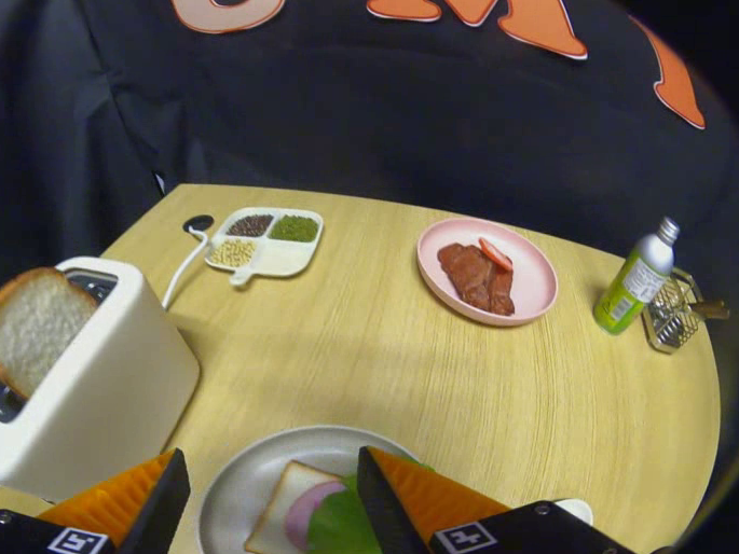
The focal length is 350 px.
How far away from the viewer does the toaster at (80, 386) sit in centimeters?
It's 14.9 cm away.
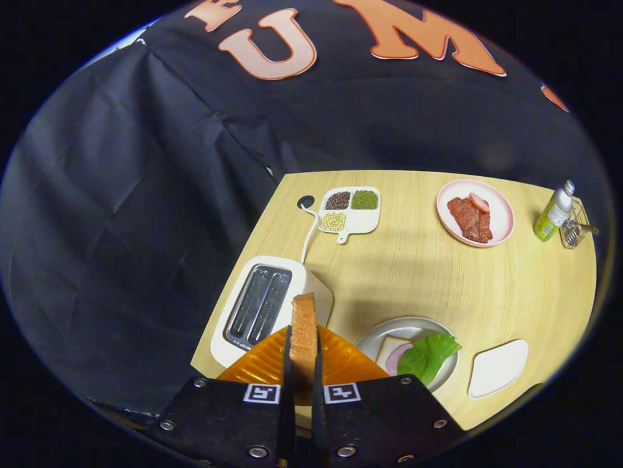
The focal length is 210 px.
How far away from the viewer does the toaster at (265, 305) sit in centimeters?
It's 28.6 cm away.
